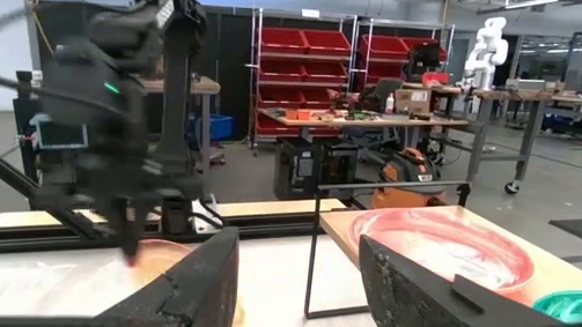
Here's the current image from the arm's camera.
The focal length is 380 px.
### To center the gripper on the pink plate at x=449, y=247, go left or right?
right

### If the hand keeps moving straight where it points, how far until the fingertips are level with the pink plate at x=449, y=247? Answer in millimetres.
216

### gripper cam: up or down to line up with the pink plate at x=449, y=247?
down

